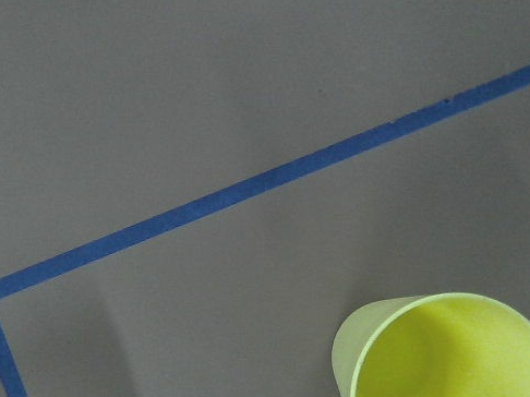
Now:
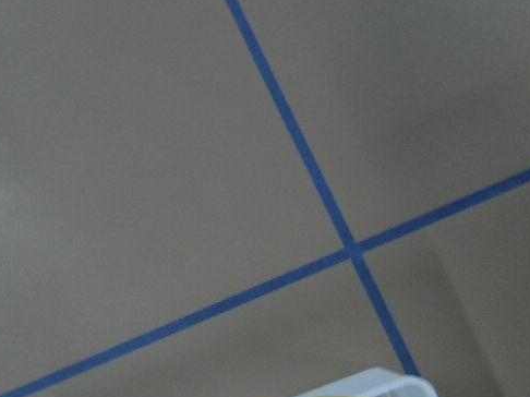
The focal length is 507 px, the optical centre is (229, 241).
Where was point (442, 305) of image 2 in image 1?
[106, 387]
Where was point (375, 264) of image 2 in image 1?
[10, 317]
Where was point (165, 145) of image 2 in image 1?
out of view
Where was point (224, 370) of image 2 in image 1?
out of view
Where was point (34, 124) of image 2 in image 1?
out of view
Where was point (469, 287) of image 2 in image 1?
[149, 360]
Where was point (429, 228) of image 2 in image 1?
[96, 266]
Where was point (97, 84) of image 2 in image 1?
out of view
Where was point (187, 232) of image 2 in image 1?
out of view
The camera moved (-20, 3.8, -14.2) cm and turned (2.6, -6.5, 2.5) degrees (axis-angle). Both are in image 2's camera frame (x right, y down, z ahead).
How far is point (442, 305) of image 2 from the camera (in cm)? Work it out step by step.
Match in image 1: (106, 387)
Lens distortion: small
Corrected for the turn = (106, 387) rotated by (-2.6, 6.5, -2.5) degrees = (171, 413)
Shift in x = 171 - 442 = -271 px
Pixels from centre = 171 - 229 = -58 px
Depth = (focal length · move right - pixels from centre · move ahead) / shift = (507 · (-20) - (-58) · (-14.2)) / (-271) = (-10140 - 823.6) / (-271) = -10963.6 / (-271) = 40.5 cm
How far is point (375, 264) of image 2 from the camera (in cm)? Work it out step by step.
Match in image 1: (10, 317)
Lens distortion: small
Corrected for the turn = (10, 317) rotated by (-2.6, 6.5, -2.5) degrees = (78, 345)
Shift in x = 78 - 375 = -297 px
Pixels from centre = 78 - 229 = -151 px
Depth = (focal length · move right - pixels from centre · move ahead) / shift = (507 · (-20) - (-151) · (-14.2)) / (-297) = (-10140 - 2144.2) / (-297) = -12284.2 / (-297) = 41.4 cm
